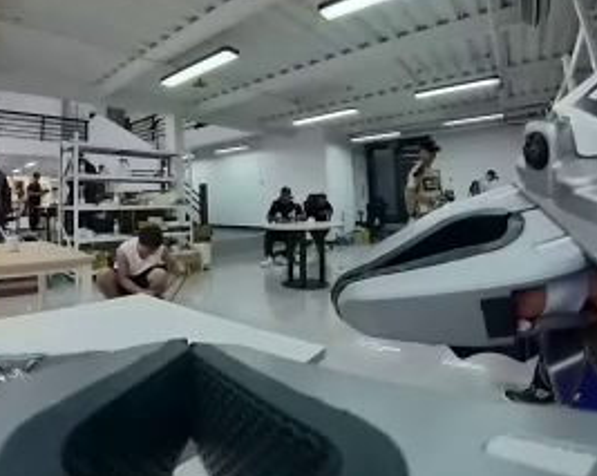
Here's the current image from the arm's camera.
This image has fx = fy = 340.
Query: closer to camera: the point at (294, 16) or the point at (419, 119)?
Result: the point at (294, 16)
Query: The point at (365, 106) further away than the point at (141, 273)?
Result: yep
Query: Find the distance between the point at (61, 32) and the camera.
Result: 8 feet
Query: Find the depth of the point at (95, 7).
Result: 7 feet
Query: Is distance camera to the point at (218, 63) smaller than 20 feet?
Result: yep
